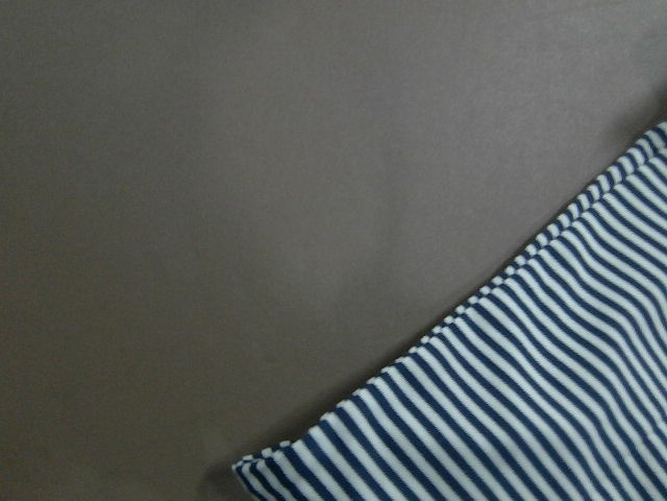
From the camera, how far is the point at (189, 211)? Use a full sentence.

From the viewpoint of this photo, the point at (189, 211) is 166 mm away.

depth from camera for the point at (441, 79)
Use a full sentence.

The distance from the camera to the point at (441, 79) is 185 mm.

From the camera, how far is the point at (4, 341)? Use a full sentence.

The range from the camera to the point at (4, 341) is 153 mm.

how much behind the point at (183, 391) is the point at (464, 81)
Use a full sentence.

The depth gap between the point at (183, 391) and the farther point at (464, 81) is 25 mm.

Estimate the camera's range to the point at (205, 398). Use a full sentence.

By my estimate, the point at (205, 398) is 162 mm from the camera.

